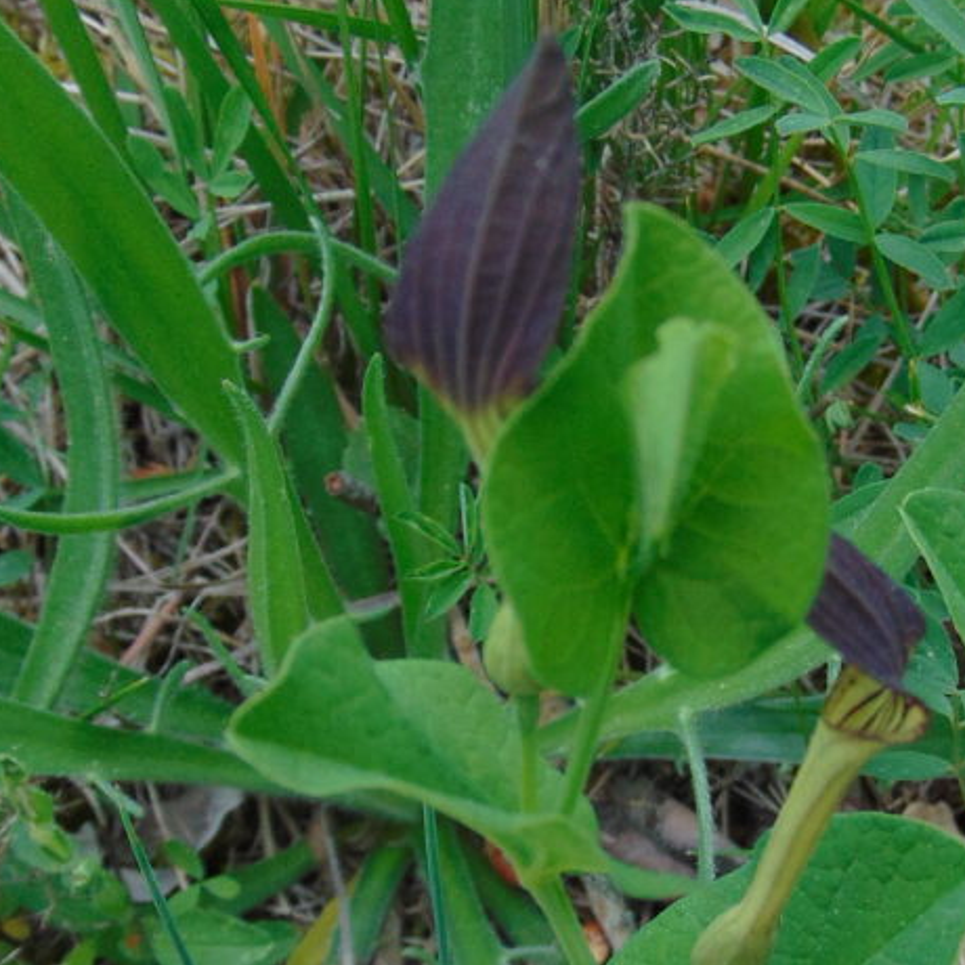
<question>What's the camera's distance to the dark purple flower near (494, 254)?</question>
<answer>Around 15.3 centimetres.</answer>
<question>please estimate depth for point (714, 529)</question>
<answer>15.7 centimetres.</answer>
<question>Give me the range from the camera to point (550, 462).</question>
<answer>I'd say 15.4 centimetres.</answer>
<question>camera to point (756, 561) distance pls</question>
<answer>15.6 centimetres or so.</answer>
<question>how far away is point (714, 529) from the dark purple flower near (494, 254)</question>
<answer>Around 2.3 centimetres.</answer>
<question>What's the as-the-crow-flies distance from point (550, 462) to point (756, 561)?</question>
<answer>Around 1.5 centimetres, point to point.</answer>
